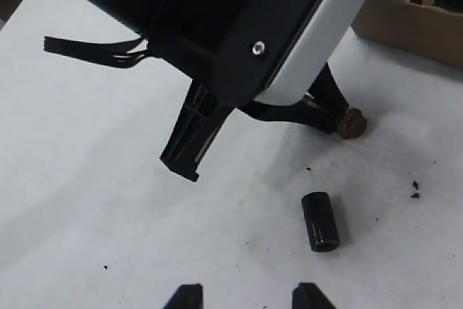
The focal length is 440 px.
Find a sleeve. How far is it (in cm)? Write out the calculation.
Location: (320, 223)
Edges: (314, 193), (326, 251)
Apparent span = √((326 − 314)² + (251 − 193)²) = 59 px
Real span ≈ 3.7 cm
Depth = focal length × real span / apparent span = 440 × 3.7 / 59 = 27.6 cm
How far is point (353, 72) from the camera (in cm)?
30.3
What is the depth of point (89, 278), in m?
0.358
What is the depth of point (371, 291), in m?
0.245
